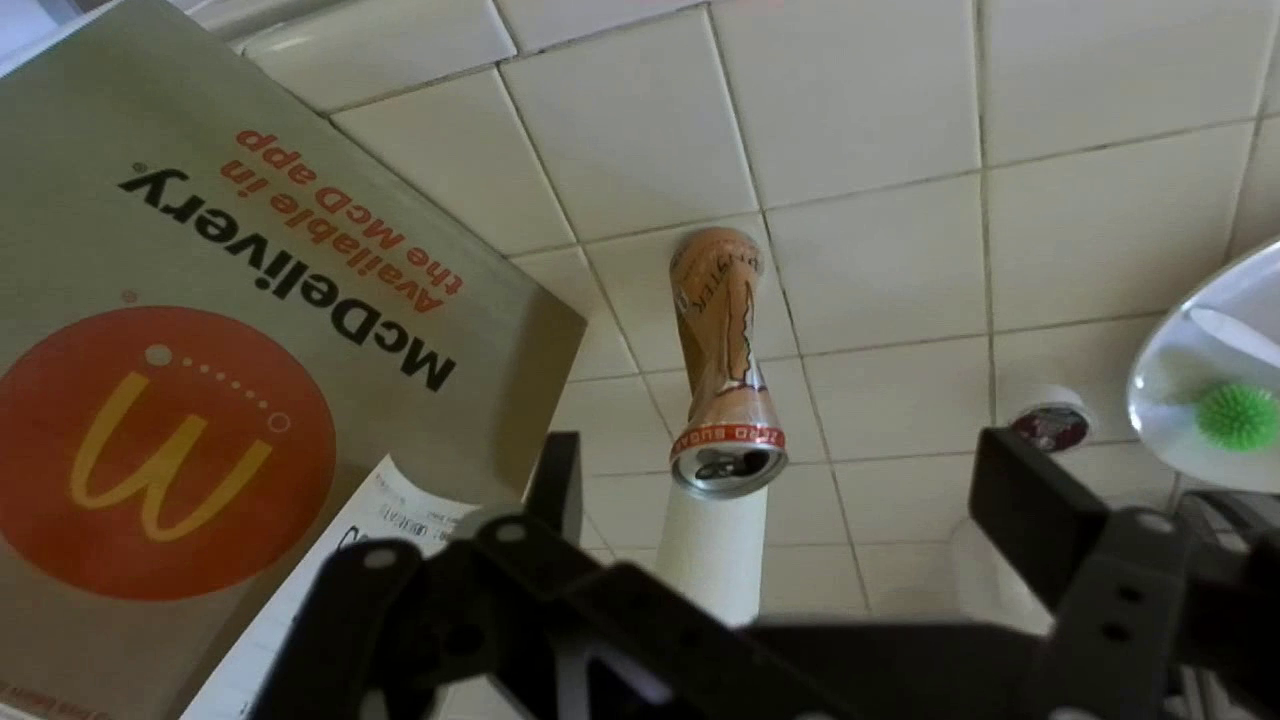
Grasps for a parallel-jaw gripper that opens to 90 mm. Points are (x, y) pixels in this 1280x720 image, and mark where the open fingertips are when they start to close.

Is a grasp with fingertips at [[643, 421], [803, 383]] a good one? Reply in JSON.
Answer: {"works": true}

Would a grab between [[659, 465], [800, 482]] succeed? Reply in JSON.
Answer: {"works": false, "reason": "slips"}

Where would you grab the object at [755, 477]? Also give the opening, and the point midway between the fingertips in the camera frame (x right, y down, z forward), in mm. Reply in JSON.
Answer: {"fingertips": [[657, 408], [813, 432]], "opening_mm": 75, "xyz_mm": [43, 27, 351]}

